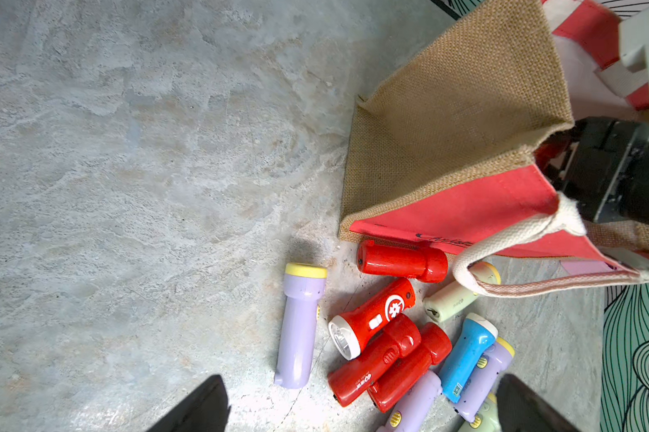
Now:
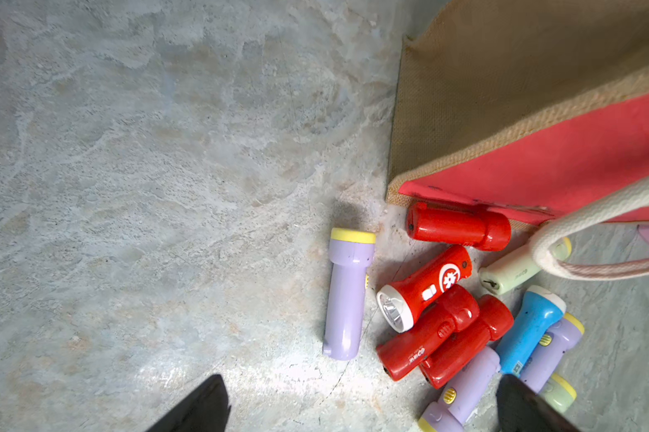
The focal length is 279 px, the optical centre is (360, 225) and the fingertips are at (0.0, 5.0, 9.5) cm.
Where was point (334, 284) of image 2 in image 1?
[287, 316]
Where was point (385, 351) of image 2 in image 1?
[335, 379]
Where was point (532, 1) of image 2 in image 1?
[448, 89]
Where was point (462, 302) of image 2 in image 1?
[404, 330]
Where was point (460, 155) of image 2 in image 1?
[392, 204]
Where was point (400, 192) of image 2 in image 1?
[351, 230]
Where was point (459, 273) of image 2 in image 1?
[403, 303]
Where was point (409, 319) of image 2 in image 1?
[356, 346]
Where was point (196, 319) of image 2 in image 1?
[148, 353]
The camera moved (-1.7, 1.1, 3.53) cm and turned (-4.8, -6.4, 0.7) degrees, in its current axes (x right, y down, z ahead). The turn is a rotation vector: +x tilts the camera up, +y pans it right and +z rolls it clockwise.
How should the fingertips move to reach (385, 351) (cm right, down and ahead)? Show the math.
In image 1: (335, 379)
Lens distortion: small
Without the rotation = (335, 379) rotated by (4.8, 6.4, -0.7) degrees = (368, 349)
Parallax in x = 368 - 385 = -17 px
Pixels from centre = 368 - 360 = 8 px
Depth = (focal length × move right - pixels from centre × move ahead) / parallax = (279 × (-1.7) - 8 × 3.53) / (-17) = (-474.3 - 28.24) / (-17) = -502.54 / (-17) = 29.6 cm
Right of the camera ≈ 2.6 cm
Down from the camera ≈ 12.5 cm
Offset = (right, down, depth) - fingertips = (2.6, 12.5, 29.6) - (0.0, 5.0, 9.5) = (2.6, 7.5, 20.1) cm
Would closing now pinch that exact spot? no
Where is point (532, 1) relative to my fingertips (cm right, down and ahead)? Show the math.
In image 1: (448, 89)
Lens distortion: small
Without the rotation = (448, 89) rotated by (4.8, 6.4, -0.7) degrees = (487, 50)
Parallax in y = 50 - 1 = 49 px
Pixels from centre = 50 - 225 = -175 px
Depth = (focal length × move down - pixels from centre × move ahead) / parallax = (279 × 1.1 - (-175) × 3.53) / 49 = (306.9 - (-617.75)) / 49 = 924.65 / 49 = 18.9 cm
Right of the camera ≈ 11.7 cm
Down from the camera ≈ -14.3 cm
Offset = (right, down, depth) - fingertips = (11.7, -14.3, 18.9) - (0.0, 5.0, 9.5) = (11.7, -19.3, 9.4) cm
Would closing now pinch that exact spot? no
